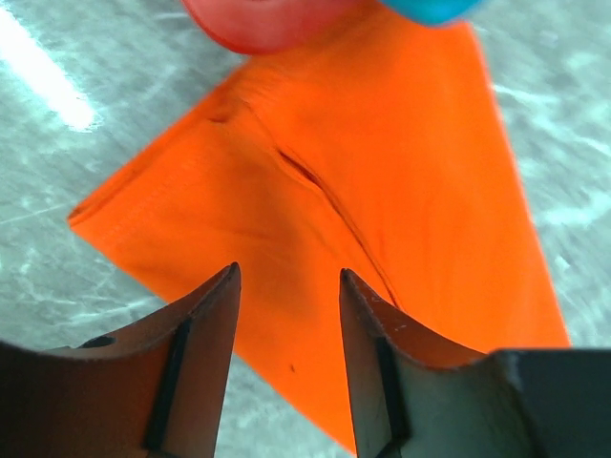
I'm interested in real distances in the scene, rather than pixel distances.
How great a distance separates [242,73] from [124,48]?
0.164ft

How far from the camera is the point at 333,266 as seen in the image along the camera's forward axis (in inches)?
9.09

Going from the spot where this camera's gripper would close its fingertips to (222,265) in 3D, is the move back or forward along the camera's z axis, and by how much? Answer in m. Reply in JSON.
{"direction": "forward", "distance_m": 0.058}

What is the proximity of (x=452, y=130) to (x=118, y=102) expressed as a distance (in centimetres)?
17.4

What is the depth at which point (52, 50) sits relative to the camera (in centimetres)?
15.0

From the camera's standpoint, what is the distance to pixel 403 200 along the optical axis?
222mm

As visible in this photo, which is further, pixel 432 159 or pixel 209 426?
pixel 432 159

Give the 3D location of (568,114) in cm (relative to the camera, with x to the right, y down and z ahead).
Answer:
(17.1, -7.5, 23.9)

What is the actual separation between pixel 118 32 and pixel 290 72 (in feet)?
0.243

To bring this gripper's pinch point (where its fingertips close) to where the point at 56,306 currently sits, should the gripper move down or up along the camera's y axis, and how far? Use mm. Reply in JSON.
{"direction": "down", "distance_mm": 22}

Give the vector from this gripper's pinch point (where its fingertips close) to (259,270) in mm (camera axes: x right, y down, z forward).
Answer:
(-20, 5, 67)

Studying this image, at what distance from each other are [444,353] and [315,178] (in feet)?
0.462

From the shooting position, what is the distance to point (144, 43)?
0.158 m

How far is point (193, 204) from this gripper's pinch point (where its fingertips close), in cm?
7.1

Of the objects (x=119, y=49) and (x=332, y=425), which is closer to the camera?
(x=119, y=49)

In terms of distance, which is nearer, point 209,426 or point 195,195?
point 209,426

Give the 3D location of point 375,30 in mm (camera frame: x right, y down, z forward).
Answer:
(35, -97, 179)

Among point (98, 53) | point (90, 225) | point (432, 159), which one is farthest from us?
point (432, 159)

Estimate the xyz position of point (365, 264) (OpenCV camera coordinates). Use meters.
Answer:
(0.039, 0.021, 0.237)

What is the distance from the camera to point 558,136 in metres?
0.244

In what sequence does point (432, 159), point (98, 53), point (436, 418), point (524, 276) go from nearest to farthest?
1. point (436, 418)
2. point (98, 53)
3. point (432, 159)
4. point (524, 276)

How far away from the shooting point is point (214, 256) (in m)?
0.204

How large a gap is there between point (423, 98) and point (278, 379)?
20.2cm

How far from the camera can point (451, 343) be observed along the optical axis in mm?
77

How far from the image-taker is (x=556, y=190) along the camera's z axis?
26.4cm

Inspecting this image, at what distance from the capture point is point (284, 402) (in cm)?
27.7

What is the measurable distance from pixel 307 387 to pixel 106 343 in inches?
8.68
